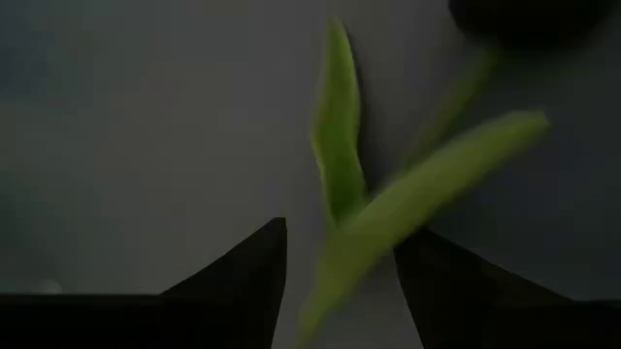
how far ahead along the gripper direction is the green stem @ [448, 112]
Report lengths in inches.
0.3 inches
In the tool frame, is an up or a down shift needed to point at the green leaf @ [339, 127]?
up
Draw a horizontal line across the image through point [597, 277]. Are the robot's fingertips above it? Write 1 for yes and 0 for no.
1
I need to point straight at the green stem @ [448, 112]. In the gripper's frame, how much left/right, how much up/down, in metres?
right 0.034 metres, up 0.039 metres
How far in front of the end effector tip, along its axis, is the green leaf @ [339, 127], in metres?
0.022 metres
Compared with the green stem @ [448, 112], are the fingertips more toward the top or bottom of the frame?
bottom
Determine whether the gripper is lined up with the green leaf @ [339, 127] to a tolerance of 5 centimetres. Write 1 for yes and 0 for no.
1
